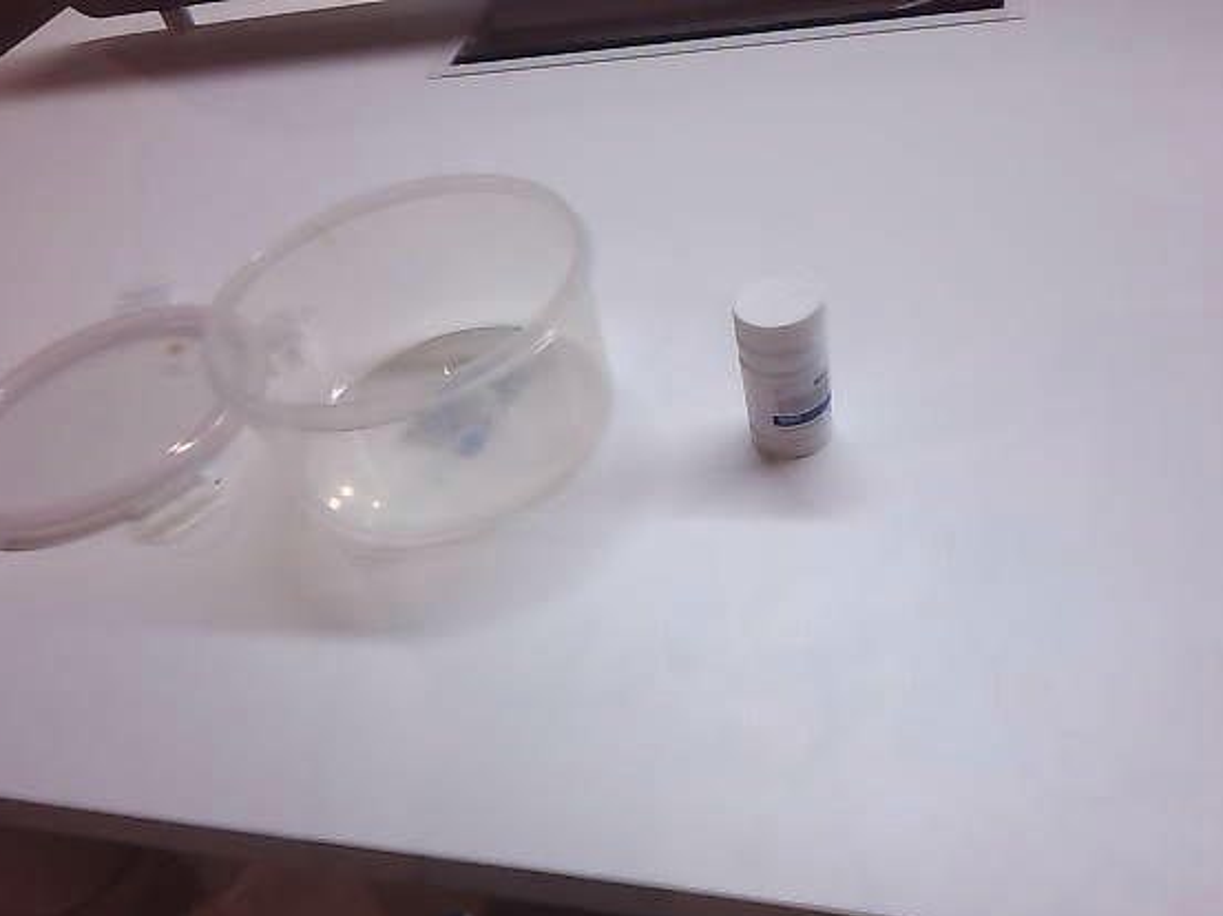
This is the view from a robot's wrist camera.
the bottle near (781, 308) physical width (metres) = 0.03
